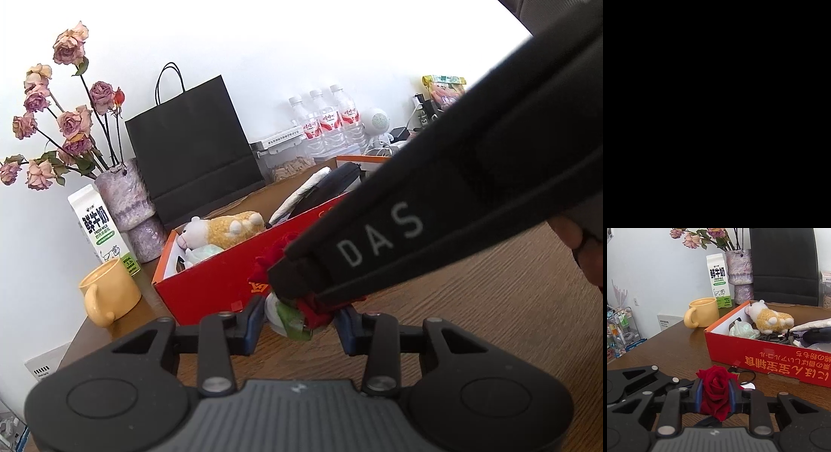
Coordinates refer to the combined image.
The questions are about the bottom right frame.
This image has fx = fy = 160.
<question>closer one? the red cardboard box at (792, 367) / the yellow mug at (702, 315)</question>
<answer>red cardboard box</answer>
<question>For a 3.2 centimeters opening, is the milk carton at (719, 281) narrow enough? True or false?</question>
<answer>False</answer>
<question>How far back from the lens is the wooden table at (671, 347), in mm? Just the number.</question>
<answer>444</answer>
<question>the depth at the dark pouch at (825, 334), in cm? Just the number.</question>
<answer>24.2</answer>
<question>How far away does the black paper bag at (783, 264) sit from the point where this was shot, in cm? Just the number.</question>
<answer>49.6</answer>
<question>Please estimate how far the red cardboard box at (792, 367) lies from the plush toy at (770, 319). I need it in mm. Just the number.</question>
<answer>154</answer>
